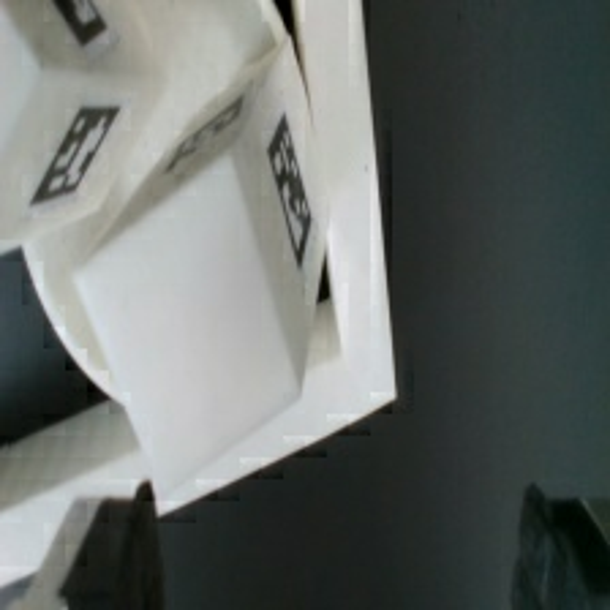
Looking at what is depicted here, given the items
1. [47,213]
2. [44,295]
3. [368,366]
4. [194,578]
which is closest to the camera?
[47,213]

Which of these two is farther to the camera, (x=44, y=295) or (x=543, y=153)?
(x=543, y=153)

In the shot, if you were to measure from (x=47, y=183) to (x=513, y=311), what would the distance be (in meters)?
0.199

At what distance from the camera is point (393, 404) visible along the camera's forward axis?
0.721 feet

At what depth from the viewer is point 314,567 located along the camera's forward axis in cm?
24.1

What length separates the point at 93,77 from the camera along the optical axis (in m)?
0.098

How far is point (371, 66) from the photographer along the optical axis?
6.93 inches

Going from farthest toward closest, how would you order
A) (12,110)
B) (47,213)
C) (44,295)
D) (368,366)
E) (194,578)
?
(194,578)
(368,366)
(44,295)
(47,213)
(12,110)

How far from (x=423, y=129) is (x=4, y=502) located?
0.195m

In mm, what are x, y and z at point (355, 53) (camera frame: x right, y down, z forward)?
(15, -47, 144)

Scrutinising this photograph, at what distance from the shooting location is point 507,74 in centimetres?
18.4

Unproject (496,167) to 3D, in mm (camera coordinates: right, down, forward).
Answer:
(85, -34, 194)

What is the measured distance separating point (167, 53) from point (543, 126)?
16.0cm

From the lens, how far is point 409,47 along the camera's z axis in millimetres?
176

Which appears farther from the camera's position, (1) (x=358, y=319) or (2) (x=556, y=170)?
(2) (x=556, y=170)

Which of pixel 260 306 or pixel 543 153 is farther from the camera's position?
pixel 543 153

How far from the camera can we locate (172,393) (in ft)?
0.311

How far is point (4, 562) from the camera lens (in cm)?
17.7

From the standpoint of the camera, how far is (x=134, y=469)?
17.4cm

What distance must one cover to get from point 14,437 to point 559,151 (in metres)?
0.259

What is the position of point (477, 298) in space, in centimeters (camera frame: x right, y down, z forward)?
(8.2, -0.1, 21.0)

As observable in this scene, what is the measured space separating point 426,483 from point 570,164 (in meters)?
0.114

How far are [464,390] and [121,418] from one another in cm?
16.6
